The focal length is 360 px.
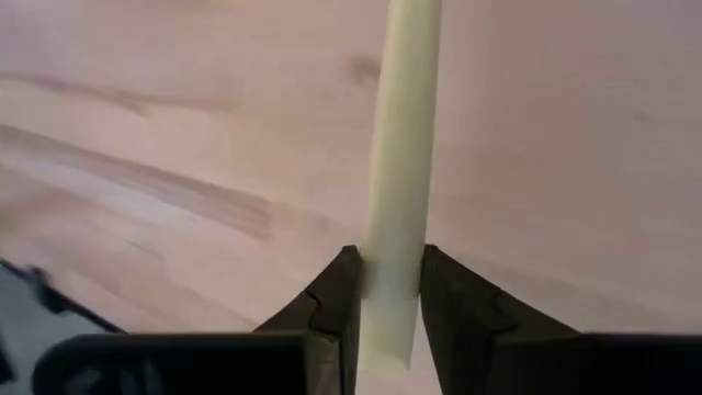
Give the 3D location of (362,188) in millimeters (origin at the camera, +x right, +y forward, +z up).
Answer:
(4, 169, 6)

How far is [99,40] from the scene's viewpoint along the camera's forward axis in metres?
0.220

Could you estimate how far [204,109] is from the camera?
0.199 meters

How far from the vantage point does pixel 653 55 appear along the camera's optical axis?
0.105 m

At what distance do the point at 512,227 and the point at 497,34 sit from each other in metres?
0.072

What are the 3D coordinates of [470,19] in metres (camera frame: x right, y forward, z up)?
(0.041, 0.124, 0.064)

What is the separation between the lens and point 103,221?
0.297 m

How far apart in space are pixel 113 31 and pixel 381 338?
0.769 ft

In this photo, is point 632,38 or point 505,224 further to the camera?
point 505,224

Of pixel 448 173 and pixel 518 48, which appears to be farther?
pixel 448 173

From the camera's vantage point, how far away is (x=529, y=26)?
117mm

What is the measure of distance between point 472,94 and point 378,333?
91mm

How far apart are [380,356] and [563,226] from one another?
84 millimetres

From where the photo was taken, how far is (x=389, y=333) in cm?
10.4

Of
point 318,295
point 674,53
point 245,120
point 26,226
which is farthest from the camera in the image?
point 26,226

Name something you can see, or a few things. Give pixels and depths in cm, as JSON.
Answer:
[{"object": "slim yellowish knife", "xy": [402, 154], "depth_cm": 8.3}]

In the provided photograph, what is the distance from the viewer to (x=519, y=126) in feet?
0.421

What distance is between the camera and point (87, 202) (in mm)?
299
